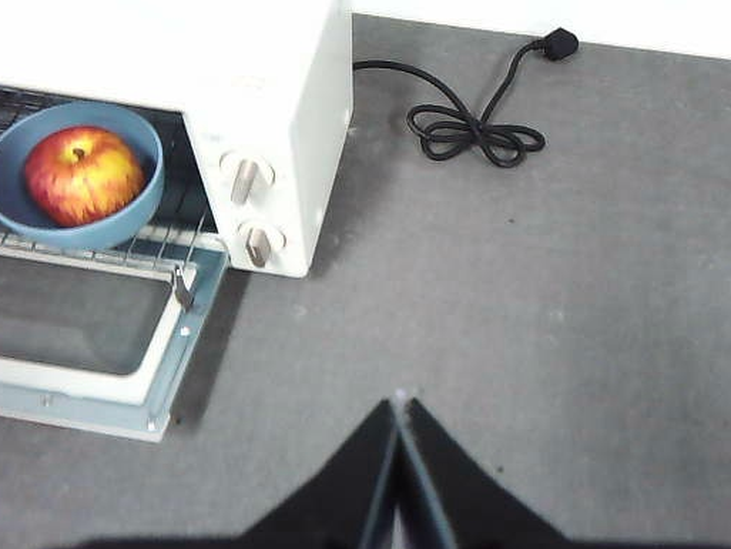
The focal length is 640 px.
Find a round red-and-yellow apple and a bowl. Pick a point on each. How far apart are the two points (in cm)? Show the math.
Round red-and-yellow apple: at (81, 171), depth ≈ 43.1 cm
Bowl: at (2, 184), depth ≈ 44.4 cm
Difference across the image ≈ 6.2 cm
Depth difference = 44.4 − 43.1 = 1.3 cm
Total distance = √(difference across the image² + depth difference²) = √(6.2² + 1.3²) = 6.3 cm
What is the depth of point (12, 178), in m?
0.452
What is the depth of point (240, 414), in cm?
50.0
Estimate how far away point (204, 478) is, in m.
0.472
